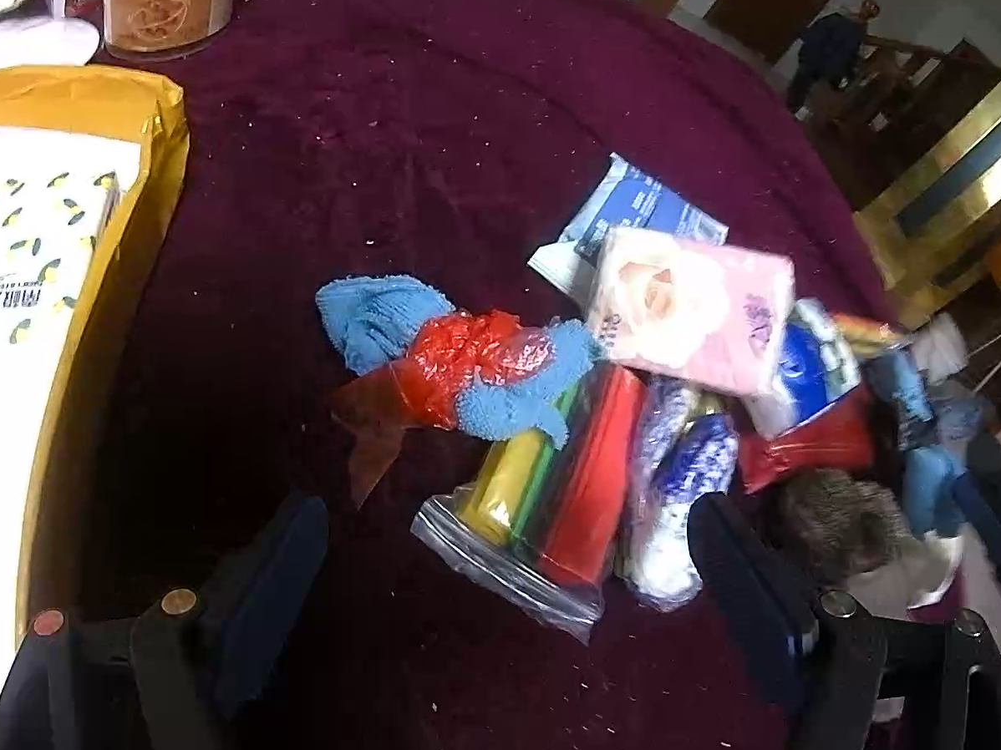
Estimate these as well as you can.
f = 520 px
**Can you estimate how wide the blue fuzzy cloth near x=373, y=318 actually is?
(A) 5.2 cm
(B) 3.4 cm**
B

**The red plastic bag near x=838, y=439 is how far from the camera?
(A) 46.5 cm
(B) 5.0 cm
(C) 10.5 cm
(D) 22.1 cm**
D

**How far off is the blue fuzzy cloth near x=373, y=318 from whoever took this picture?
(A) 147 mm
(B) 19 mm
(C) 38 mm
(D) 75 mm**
A

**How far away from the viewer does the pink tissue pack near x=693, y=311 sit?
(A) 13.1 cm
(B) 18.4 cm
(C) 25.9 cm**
B

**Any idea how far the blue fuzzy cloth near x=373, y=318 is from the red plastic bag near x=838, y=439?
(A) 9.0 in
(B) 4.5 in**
A

